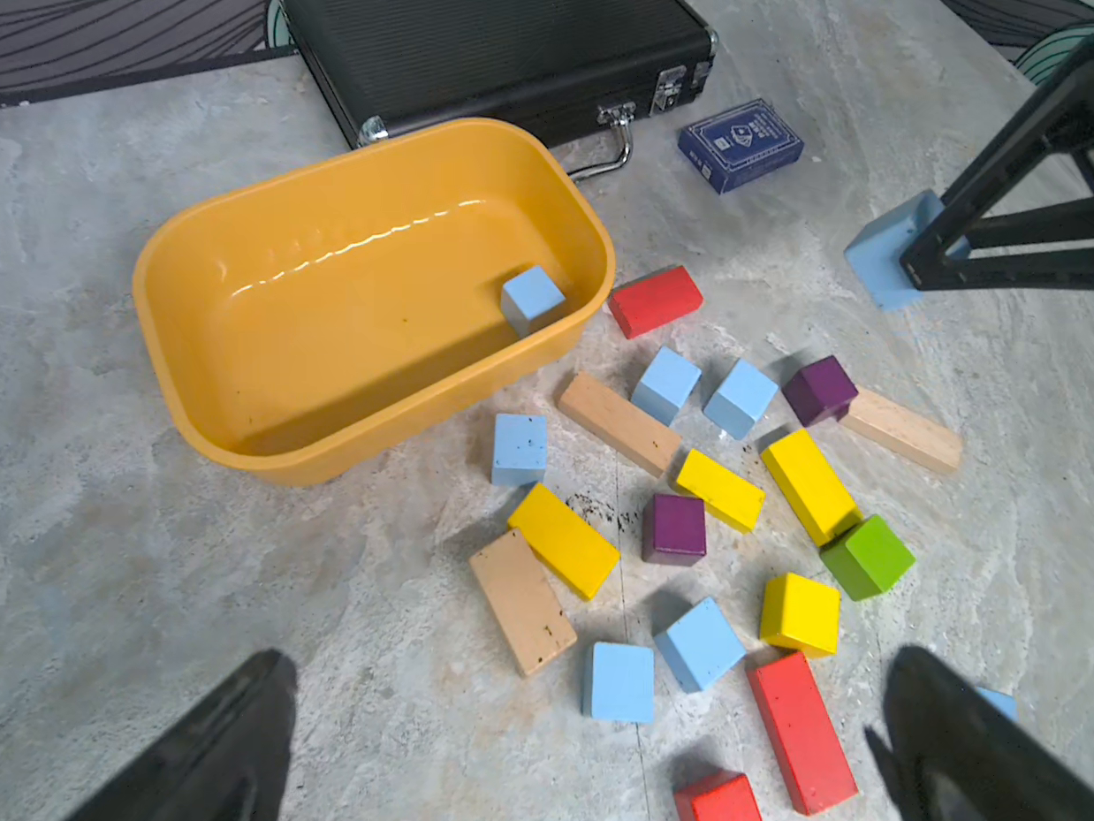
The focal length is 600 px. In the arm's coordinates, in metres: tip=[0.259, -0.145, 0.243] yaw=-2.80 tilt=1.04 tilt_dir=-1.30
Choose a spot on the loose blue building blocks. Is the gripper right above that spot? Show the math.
Loose blue building blocks: pixel (617, 681)
Going straight down, the gripper lands at: (528, 711)
Offset right in the picture ≈ 0.040 m
Offset up in the picture ≈ 0.010 m
Picture right, in the arm's axes = (cos(yaw), sin(yaw)) = (cos(-2.80), sin(-2.80)) = (-0.942, -0.335)
Picture up, in the arm's axes = (-sin(yaw), cos(yaw)) = (0.335, -0.942)
Move = offset right · picture right + offset up · picture up = 0.040 · (-0.942, -0.335) + 0.010 · (0.335, -0.942) = (-0.034, -0.023) m
Target = tip + move = (0.259, -0.145) + (-0.034, -0.023) = (0.225, -0.168) m
Distance to move = √((-0.034)² + (-0.023)²) = 0.041 m
Lined up (within 0.02 m)? 0.041 ≥ 0.02, so no
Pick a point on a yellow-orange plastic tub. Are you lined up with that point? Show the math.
Yellow-orange plastic tub: pixel (339, 451)
Going straight down, the gripper lands at: (528, 711)
Offset right in the picture ≈ -0.099 m
Offset up in the picture ≈ 0.100 m
Picture right, in the arm's axes = (cos(yaw), sin(yaw)) = (cos(-2.80), sin(-2.80)) = (-0.942, -0.335)
Picture up, in the arm's axes = (-sin(yaw), cos(yaw)) = (0.335, -0.942)
Move = offset right · picture right + offset up · picture up = -0.099 · (-0.942, -0.335) + 0.100 · (0.335, -0.942) = (0.127, -0.061) m
Target = tip + move = (0.259, -0.145) + (0.127, -0.061) = (0.386, -0.206) m
Distance to move = √(0.127² + (-0.061)²) = 0.141 m
Lined up (within 0.02 m)? 0.141 ≥ 0.02, so no
